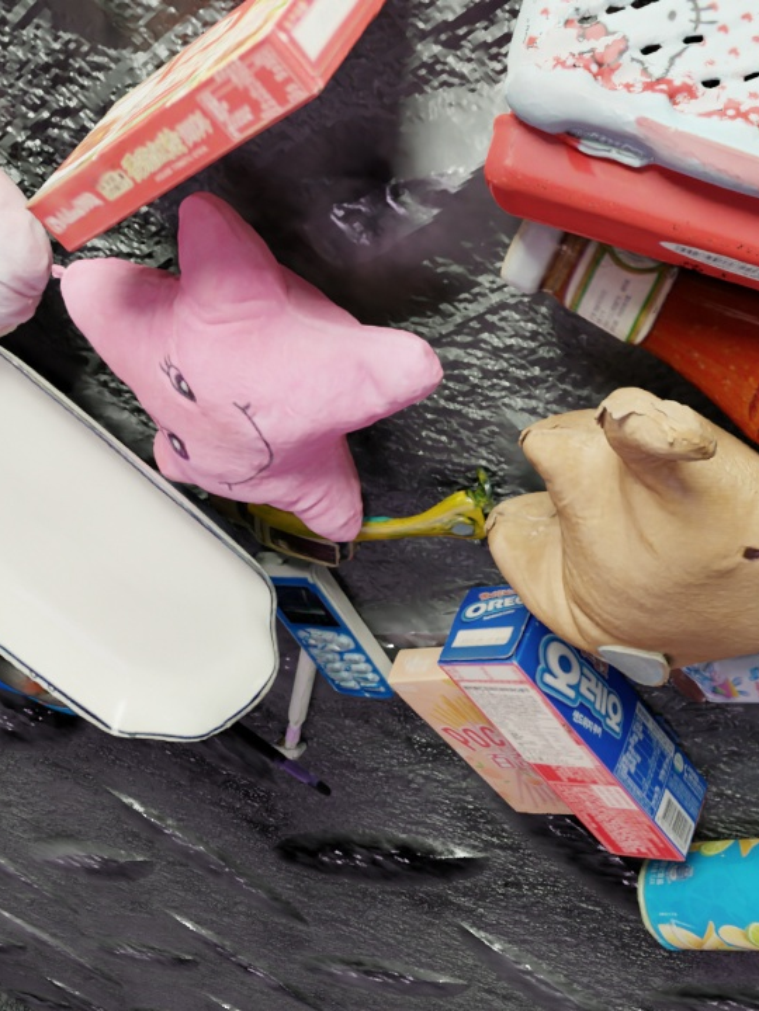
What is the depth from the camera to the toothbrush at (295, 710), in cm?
89.9
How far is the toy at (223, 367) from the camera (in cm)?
58.6
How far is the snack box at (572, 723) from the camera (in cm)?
73.5
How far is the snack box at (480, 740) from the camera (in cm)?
80.7
